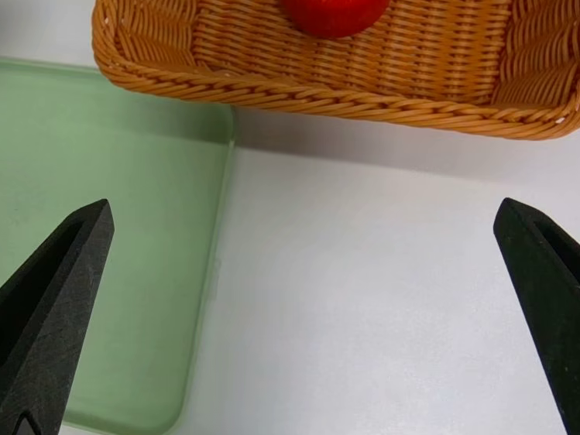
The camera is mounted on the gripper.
[request] Measure the orange basket at x=348, y=102 to the point at x=74, y=5, straight line. [millimeters]
[reply] ~265 mm
[request] Which sits closer to the camera, the orange basket at x=348, y=102 or the point at x=410, y=342, in this frame?
[reply] the orange basket at x=348, y=102
[request] Could you work out the distance between the point at x=395, y=285 and the point at x=197, y=154 in millimeters?
[reply] ~175 mm
